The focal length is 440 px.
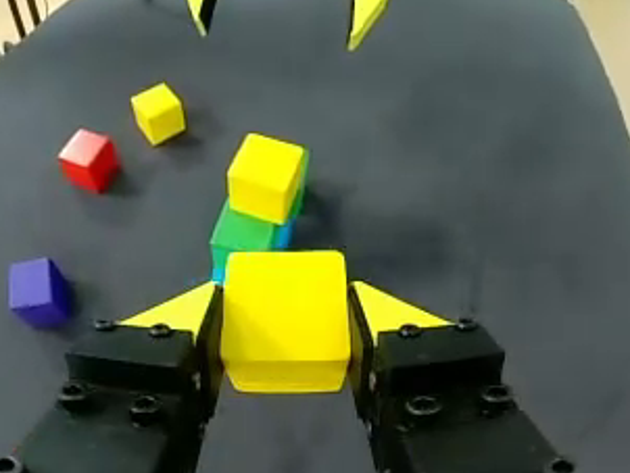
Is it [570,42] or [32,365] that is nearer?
[32,365]

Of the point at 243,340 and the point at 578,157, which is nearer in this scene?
the point at 243,340

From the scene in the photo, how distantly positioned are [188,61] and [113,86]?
7.6cm

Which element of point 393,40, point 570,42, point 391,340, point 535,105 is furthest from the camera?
point 570,42

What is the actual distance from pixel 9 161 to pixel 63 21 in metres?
0.217

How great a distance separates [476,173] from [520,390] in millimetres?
175

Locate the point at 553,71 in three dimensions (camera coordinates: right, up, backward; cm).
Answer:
(27.5, 17.1, -42.2)

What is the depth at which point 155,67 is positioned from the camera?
0.373m

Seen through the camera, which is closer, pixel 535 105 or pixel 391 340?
pixel 391 340

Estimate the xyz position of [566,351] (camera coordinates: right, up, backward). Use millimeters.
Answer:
(167, -87, -259)

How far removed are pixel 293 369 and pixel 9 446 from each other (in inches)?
8.83

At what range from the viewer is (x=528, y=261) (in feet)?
0.967

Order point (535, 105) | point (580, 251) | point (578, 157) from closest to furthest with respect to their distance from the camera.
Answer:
point (580, 251) < point (578, 157) < point (535, 105)

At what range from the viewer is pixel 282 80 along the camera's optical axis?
1.233ft

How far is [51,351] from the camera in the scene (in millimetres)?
233

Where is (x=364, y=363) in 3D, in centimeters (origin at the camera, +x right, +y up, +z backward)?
(1.0, -2.6, -8.7)

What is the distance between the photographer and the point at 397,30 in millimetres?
435

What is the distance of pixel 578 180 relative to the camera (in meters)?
0.339

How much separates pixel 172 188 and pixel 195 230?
40mm

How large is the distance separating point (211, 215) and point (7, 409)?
0.195 metres

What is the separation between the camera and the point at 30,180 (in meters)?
0.294

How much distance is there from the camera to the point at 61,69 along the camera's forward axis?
364mm

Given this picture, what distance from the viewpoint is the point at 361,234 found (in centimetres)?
30.0
